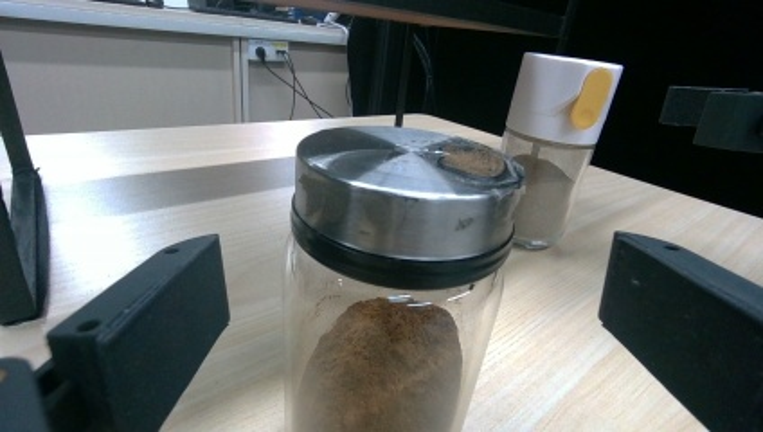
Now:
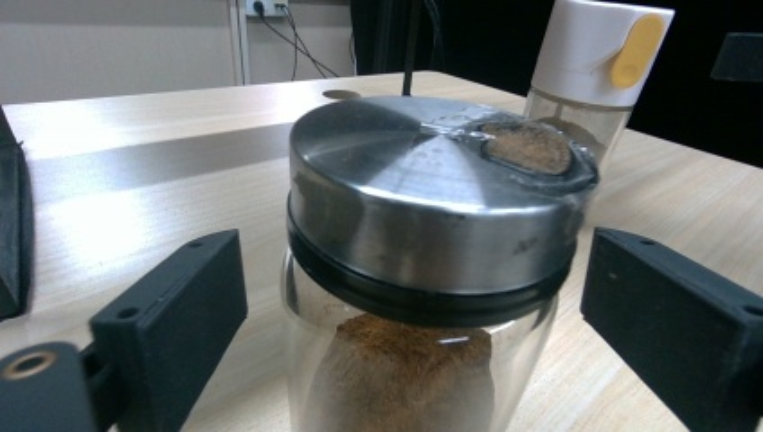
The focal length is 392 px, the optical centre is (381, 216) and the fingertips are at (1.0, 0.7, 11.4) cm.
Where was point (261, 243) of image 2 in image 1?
[260, 262]
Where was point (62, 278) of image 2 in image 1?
[74, 287]
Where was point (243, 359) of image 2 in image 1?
[241, 360]
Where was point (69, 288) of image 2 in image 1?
[81, 297]
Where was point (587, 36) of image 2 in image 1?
[550, 85]
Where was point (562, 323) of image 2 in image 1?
[532, 336]
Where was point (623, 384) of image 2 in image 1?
[586, 388]
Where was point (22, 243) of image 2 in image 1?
[38, 257]
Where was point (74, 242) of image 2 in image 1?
[86, 257]
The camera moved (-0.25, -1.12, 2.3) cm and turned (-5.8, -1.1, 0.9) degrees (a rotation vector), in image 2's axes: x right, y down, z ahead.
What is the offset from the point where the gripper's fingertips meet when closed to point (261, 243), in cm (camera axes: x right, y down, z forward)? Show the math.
Match in image 1: (260, 262)
Lens distortion: small
Without the rotation = (260, 262) rotated by (5.8, 1.1, -0.9) degrees = (269, 224)
Shift in y = 224 − 243 = -19 px
Pixels from centre = 224 − 216 = 8 px
Depth = (focal length × move down − pixels from centre × move ahead) / shift = (392 × (-1.12) − 8 × 2.3) / (-19) = (-439.04 − 18.4) / (-19) = -457.44 / (-19) = 24.1 cm
Right of the camera = (x − centre x) × depth / focal length = (261 − 381) × 24.1 / 392 = -7.4 cm
Down from the camera = (y − centre y) × depth / focal length = (243 − 216) × 24.1 / 392 = 1.7 cm
From the fingertips = (right, down, depth) − fingertips = (-7.4, 1.7, 24.1) − (1.0, 0.7, 11.4) = (-8.4, 1.0, 12.7) cm
Between the fingers? no
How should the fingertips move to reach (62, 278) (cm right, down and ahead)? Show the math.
Match in image 1: (74, 287)
Lens distortion: small
Without the rotation = (74, 287) rotated by (5.8, 1.1, -0.9) degrees = (91, 250)
Shift in x = 91 − 62 = 29 px
Pixels from centre = 91 − 381 = -290 px
Depth = (focal length × move right − pixels from centre × move ahead) / shift = (392 × (-0.25) − (-290) × 2.3) / 29 = (-98 − (-667)) / 29 = 569 / 29 = 19.6 cm
Right of the camera ≈ -16.2 cm
Down from the camera ≈ 3.1 cm
From the fingertips = (right, down, depth) − fingertips = (-16.2, 3.1, 19.6) − (1.0, 0.7, 11.4) = (-17.2, 2.4, 8.2) cm
Between the fingers? no
